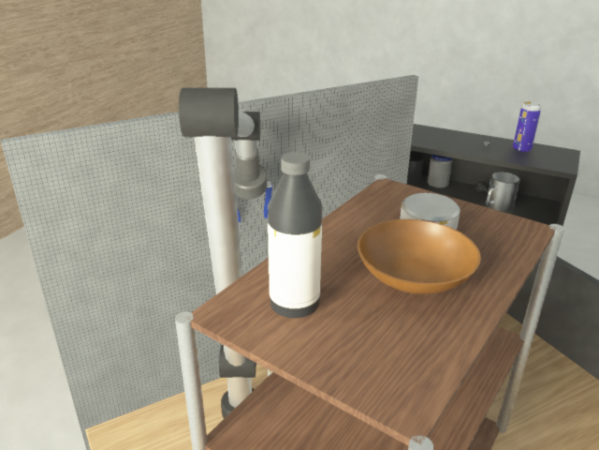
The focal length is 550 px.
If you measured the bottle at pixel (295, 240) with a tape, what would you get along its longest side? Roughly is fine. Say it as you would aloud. nineteen centimetres
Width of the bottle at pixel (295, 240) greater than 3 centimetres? yep
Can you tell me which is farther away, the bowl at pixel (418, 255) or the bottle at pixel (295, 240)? the bowl
